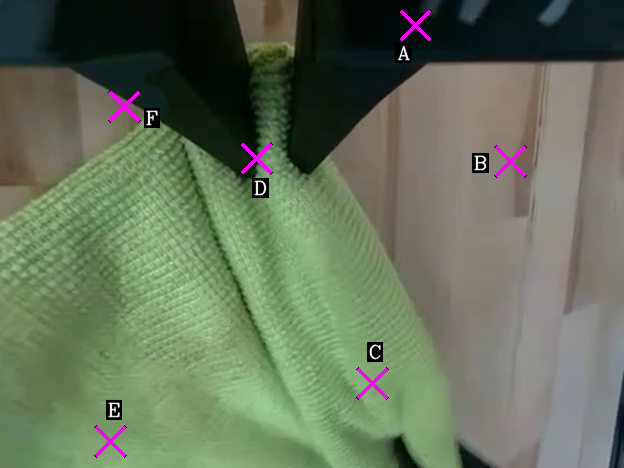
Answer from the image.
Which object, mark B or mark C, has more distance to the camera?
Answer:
Mark B
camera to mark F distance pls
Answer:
About 10.0 centimeters
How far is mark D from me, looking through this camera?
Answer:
About 10.2 centimeters
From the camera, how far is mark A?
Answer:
About 3.6 centimeters
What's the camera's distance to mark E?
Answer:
About 11.0 centimeters
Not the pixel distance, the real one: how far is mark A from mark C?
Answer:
About 12.0 centimeters
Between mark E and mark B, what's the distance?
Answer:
About 16.8 centimeters
